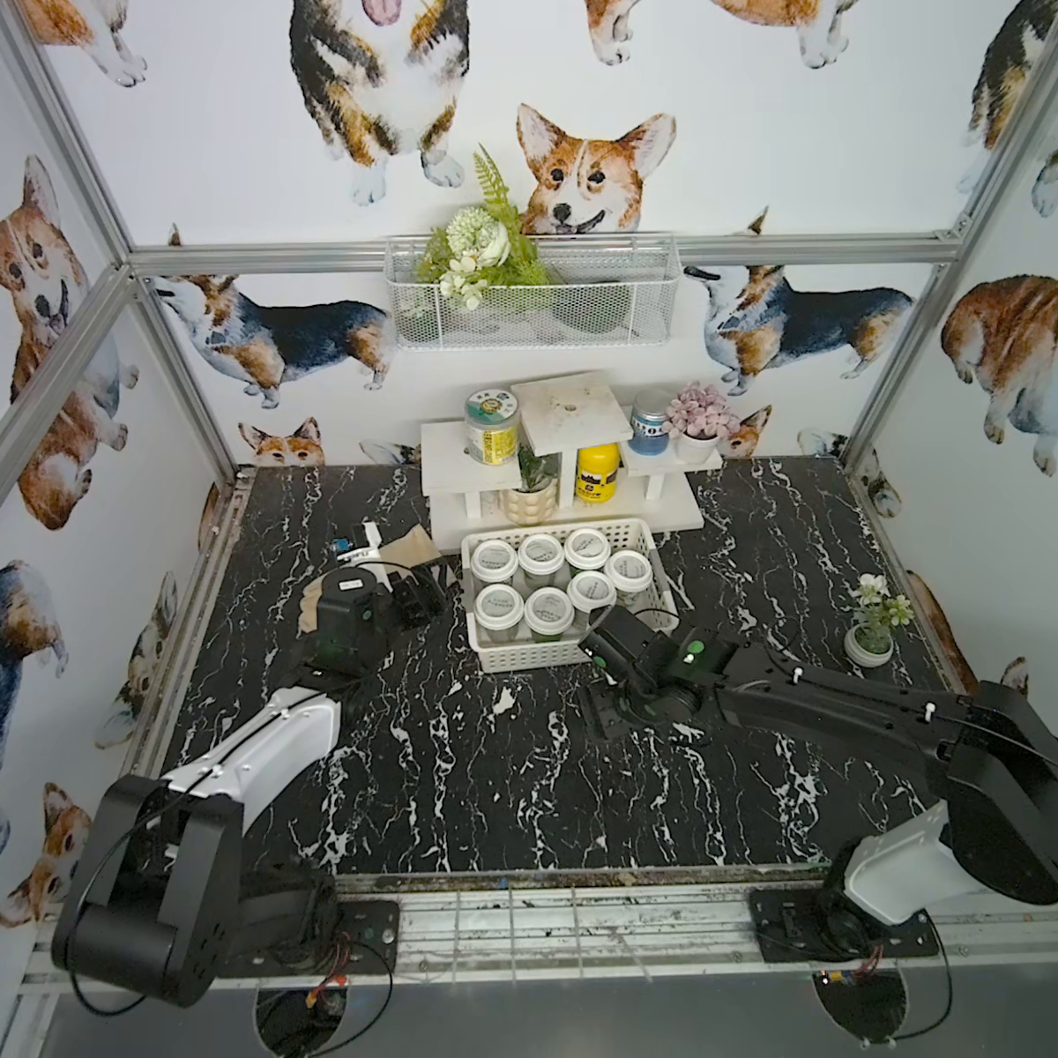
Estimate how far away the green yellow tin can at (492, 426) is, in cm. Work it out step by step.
Real size ≈ 11.6 cm
Edge pixels: (492, 388), (492, 465)
Size in the image = 465 - 388 = 77 px
Focal length ≈ 660 px
Distance = focal length * real size / size in the image = 660 * 11.6 / 77 = 99.4 cm
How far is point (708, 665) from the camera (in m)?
0.606
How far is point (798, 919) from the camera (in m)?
0.753
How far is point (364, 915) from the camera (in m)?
0.766
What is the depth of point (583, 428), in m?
0.981
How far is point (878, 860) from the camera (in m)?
0.610
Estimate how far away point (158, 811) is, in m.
0.462
